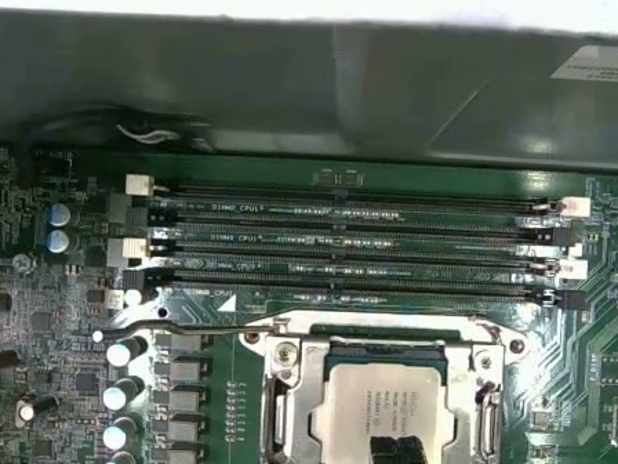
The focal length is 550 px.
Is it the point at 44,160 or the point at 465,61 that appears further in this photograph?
the point at 44,160

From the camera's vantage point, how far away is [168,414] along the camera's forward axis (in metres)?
0.194

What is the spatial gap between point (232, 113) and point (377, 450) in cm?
9.9

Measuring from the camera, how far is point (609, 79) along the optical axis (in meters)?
0.091

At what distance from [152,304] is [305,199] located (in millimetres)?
66

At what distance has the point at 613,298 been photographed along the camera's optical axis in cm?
18.6

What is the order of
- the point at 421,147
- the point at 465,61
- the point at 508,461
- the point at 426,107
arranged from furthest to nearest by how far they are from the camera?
the point at 508,461 > the point at 421,147 > the point at 426,107 > the point at 465,61

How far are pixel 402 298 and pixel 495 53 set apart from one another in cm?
11.7

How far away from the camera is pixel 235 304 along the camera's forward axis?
19.5 cm

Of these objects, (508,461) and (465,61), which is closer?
(465,61)

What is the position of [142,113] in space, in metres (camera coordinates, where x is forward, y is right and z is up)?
(0.164, -0.048, 0.034)

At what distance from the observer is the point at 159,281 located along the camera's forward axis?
0.629 ft

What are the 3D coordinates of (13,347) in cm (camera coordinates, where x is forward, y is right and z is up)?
(20.1, -10.4, -4.1)

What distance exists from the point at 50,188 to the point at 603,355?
0.206 metres

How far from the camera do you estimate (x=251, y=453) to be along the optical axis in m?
0.194

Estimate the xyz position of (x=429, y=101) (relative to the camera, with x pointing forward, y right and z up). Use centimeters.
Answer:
(11.8, 2.7, 2.9)

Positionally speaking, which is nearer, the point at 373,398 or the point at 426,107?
the point at 426,107

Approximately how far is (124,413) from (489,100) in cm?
16.2

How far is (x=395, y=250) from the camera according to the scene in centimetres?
19.0

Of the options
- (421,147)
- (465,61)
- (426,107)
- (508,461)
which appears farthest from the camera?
(508,461)

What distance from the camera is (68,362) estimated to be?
19.9cm

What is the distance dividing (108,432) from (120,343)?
3.1 centimetres

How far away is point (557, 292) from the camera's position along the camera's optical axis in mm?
173
